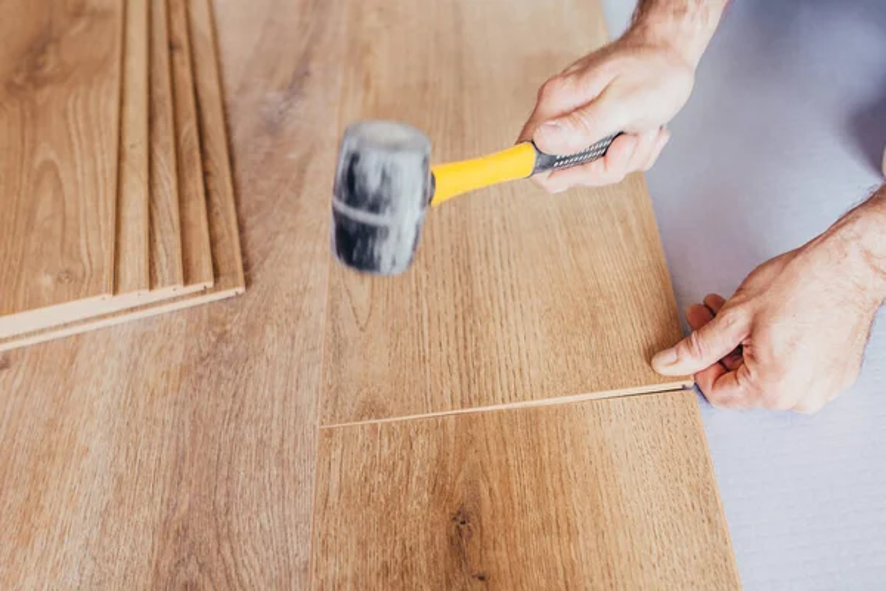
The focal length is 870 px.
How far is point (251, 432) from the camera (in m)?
0.766
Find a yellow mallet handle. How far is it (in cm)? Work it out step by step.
Position in the image: (505, 167)
Edges: (434, 183), (617, 135)
Apparent size = √((617 − 434)² + (183 − 135)²) = 189 px
Real size ≈ 15.2 cm
Depth = focal length × real size ÷ apparent size = 870 × 15.2 ÷ 189 = 70.0 cm
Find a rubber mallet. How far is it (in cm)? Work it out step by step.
Position in the image: (412, 186)
Edges: (332, 213), (613, 136)
Apparent size = √((613 − 332)² + (213 − 136)²) = 291 px
Real size ≈ 21.1 cm
Depth = focal length × real size ÷ apparent size = 870 × 21.1 ÷ 291 = 63.1 cm
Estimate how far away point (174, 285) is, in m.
0.827
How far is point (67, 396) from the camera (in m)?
0.793
